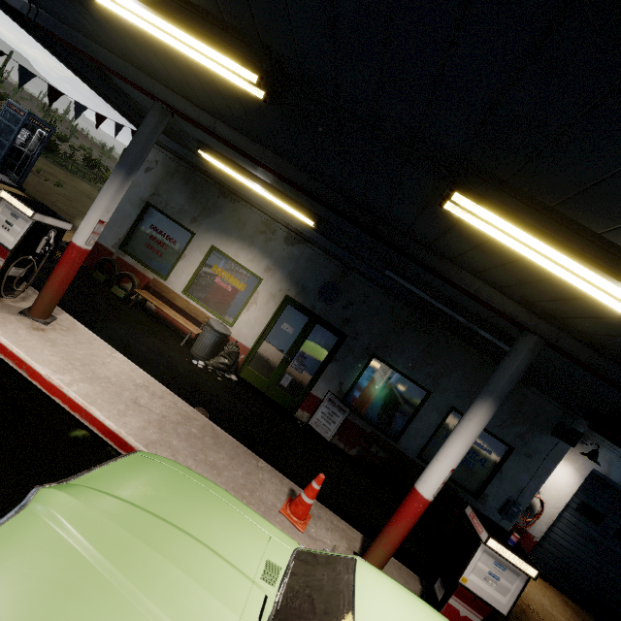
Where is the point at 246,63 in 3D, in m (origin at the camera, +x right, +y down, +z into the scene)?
(-0.49, -1.91, 2.40)

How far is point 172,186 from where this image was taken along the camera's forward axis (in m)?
8.66

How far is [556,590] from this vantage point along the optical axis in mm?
8203

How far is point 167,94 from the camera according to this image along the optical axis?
4512mm

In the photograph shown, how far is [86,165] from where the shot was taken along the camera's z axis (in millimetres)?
38094

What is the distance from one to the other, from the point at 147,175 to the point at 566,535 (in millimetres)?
15103

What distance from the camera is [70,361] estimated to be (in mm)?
4523

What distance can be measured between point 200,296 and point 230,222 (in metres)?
2.18

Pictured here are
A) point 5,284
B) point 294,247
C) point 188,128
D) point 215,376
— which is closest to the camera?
point 5,284

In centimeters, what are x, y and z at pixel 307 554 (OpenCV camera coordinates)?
(-3, 210, 268)

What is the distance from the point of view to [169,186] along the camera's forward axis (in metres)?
8.67

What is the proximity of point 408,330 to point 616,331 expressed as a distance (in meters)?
4.86

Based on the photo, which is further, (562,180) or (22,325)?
(22,325)

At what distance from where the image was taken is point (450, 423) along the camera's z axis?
25.4 ft

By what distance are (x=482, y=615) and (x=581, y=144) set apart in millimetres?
5122

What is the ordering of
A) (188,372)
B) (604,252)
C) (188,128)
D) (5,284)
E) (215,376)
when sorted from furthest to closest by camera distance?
(215,376) → (188,372) → (188,128) → (5,284) → (604,252)

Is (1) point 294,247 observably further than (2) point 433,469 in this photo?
Yes

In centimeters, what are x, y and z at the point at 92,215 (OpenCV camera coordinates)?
(-336, -146, 479)

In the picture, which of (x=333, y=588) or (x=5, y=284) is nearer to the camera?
(x=333, y=588)

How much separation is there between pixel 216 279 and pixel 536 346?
7.23m

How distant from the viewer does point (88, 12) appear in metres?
3.73

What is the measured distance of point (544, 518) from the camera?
823 cm

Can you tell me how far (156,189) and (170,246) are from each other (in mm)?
1657
